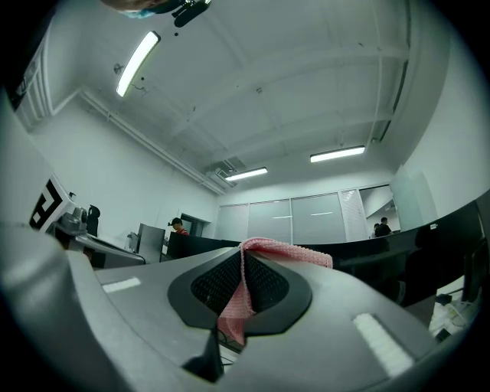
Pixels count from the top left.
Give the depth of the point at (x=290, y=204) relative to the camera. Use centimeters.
Around 276.8 cm.

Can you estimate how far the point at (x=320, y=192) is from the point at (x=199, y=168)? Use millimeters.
Around 3580 mm.

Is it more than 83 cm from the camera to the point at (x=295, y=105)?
Yep.

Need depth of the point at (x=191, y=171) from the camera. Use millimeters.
Around 2939 mm.

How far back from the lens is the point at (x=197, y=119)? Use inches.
Around 80.1 in.

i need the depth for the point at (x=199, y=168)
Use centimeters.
Around 359.4 cm.

